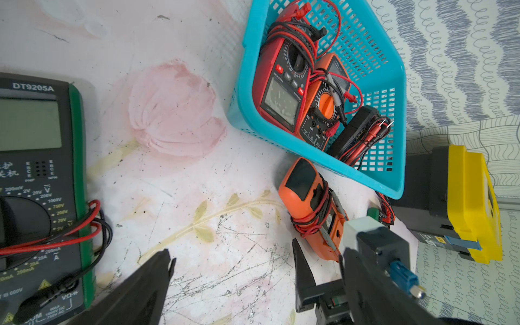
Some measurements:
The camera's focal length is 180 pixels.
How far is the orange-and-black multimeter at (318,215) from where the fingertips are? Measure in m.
0.202 m in a straight line.
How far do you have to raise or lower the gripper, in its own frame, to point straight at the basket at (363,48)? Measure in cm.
The up/down offset of the basket at (363,48) from the tool axis, in the end effector's frame, is 10.6 cm up.
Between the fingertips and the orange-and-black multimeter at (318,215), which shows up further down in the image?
In the image, the fingertips appear further down.
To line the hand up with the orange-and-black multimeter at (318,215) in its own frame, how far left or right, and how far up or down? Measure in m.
You'd move 0.092 m to the right and 0.107 m down.
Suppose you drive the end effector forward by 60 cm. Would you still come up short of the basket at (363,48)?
no
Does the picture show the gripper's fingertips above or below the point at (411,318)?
In the picture, the gripper's fingertips are above the point at (411,318).
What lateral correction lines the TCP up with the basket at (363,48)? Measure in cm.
That's 20.1 cm to the right.
